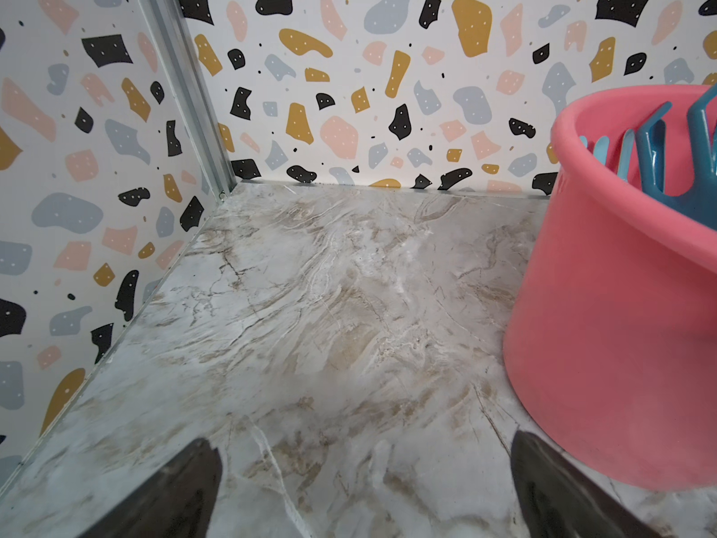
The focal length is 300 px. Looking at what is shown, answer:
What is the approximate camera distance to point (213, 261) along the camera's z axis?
366mm

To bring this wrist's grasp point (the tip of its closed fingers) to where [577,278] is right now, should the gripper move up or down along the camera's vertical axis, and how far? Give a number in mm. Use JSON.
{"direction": "up", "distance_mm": 49}

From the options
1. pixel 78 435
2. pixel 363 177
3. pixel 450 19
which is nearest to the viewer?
pixel 78 435

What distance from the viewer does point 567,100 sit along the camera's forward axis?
0.393m

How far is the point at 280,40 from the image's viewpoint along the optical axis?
15.15 inches

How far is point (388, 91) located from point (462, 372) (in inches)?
13.53

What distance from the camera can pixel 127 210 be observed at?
0.356 m

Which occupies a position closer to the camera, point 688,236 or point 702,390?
point 688,236

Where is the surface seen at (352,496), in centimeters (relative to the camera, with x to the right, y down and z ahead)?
(-0.4, 14.4, 19.9)

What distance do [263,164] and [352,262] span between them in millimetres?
247

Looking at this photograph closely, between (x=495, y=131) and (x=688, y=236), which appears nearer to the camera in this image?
(x=688, y=236)

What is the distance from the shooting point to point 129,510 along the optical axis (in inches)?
2.52

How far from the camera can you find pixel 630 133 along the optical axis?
0.208 meters

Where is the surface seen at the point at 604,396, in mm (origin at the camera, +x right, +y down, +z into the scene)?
(141, 68, 166)

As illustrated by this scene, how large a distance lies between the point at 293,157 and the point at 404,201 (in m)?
0.186

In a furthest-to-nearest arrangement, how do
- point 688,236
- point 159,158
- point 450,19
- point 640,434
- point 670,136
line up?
point 159,158, point 450,19, point 670,136, point 640,434, point 688,236

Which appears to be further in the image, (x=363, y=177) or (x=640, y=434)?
(x=363, y=177)

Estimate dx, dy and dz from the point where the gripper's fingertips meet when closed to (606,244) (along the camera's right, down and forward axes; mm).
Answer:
(108, -64, 38)

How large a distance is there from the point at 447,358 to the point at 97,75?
434mm

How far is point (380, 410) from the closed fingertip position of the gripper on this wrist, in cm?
15.5

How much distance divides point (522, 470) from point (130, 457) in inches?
10.44

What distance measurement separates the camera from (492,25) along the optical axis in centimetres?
35.3

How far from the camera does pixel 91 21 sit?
31.1 cm

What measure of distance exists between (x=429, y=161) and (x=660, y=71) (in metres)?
0.283

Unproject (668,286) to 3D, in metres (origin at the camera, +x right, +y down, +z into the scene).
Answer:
(0.120, 0.006, 0.113)

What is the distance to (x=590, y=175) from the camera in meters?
0.128

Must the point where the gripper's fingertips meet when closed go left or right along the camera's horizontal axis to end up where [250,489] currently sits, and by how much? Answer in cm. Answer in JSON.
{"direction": "left", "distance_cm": 7.7}
